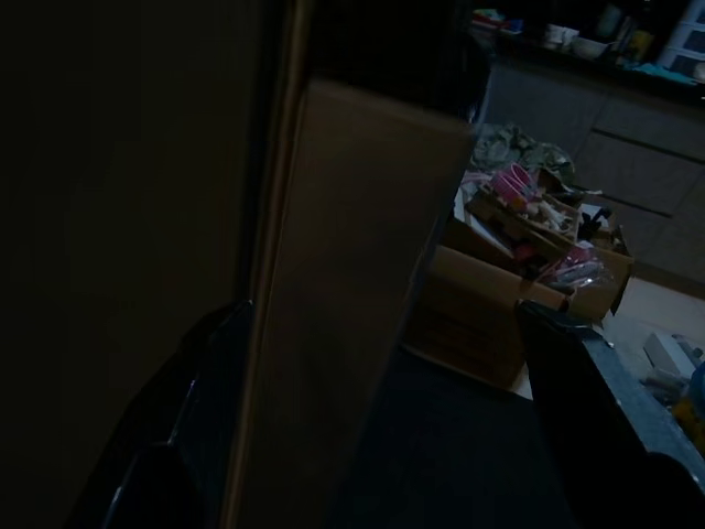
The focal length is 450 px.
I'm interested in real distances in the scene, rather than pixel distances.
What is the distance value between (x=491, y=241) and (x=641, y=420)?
3.224ft

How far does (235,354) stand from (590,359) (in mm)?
69

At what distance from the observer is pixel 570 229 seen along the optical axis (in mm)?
1047

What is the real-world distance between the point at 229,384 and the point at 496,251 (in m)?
0.98

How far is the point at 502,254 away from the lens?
1.01 metres

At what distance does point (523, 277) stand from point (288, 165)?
0.95 meters

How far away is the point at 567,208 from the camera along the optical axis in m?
1.13

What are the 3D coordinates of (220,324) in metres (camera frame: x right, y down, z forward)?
(-0.027, 0.012, 0.090)

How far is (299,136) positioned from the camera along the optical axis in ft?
0.42

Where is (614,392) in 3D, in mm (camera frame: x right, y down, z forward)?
(40, 20, 70)

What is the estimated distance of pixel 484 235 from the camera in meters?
1.02

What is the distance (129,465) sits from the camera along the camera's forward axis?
6.2cm

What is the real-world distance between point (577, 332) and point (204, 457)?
0.07 metres

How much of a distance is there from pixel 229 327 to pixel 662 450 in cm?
7.6

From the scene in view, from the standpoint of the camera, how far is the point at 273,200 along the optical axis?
0.15 meters

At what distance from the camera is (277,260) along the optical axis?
0.16 metres

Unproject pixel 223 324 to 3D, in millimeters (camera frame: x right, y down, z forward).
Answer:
(-27, 12, 91)

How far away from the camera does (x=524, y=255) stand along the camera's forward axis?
1006 mm
